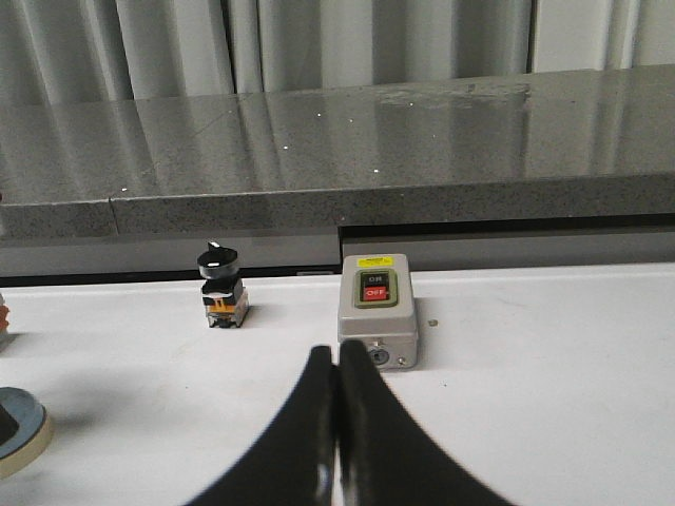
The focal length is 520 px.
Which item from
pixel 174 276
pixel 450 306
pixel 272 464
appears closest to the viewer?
pixel 272 464

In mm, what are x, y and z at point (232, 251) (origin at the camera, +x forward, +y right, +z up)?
(454, -89, -9)

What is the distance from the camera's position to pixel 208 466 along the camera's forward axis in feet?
1.075

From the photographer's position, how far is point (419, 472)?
67 millimetres

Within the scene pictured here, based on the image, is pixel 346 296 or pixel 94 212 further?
pixel 94 212

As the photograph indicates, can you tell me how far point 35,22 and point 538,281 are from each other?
1061 millimetres

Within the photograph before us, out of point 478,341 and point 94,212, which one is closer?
point 478,341

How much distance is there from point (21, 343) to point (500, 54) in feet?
3.083

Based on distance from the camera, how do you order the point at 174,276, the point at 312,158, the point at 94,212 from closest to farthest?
the point at 94,212 → the point at 174,276 → the point at 312,158

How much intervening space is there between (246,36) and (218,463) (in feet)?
2.874

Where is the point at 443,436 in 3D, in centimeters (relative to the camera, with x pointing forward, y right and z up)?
(33.3, 7.0, -12.5)

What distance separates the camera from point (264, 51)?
1.026m

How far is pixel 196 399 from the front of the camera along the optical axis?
15.12 inches

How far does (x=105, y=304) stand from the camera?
51.8 cm

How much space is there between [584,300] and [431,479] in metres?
0.444

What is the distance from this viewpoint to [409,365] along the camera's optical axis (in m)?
0.388

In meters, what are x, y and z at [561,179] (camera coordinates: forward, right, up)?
(0.467, 0.203, 0.054)

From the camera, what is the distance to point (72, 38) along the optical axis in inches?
42.09

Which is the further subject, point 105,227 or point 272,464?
point 105,227

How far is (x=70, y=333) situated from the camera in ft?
1.562

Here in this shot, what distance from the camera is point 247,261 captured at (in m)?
0.540

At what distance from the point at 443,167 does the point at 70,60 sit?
0.912 m

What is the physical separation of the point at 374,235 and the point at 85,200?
28.6 centimetres
